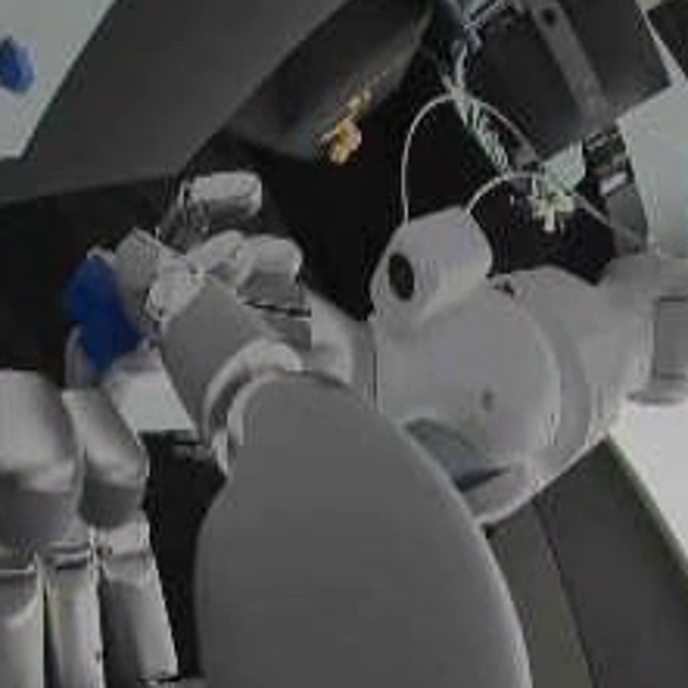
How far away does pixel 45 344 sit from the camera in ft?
2.25

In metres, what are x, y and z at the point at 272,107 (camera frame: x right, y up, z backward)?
(-0.179, 0.581, -1.238)

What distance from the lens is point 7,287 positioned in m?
0.65

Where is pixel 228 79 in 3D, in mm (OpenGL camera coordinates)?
(-125, 275, -500)

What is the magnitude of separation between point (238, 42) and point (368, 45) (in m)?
0.88

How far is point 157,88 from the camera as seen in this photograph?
37.3 cm

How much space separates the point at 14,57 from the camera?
162 mm

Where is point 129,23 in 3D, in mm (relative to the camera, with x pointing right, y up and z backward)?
(-135, 198, -257)

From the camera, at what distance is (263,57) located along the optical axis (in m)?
0.53

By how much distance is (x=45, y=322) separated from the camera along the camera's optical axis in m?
0.71

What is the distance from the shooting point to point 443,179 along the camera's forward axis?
8.634 ft

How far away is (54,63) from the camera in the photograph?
212mm

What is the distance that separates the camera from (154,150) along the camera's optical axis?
496 millimetres
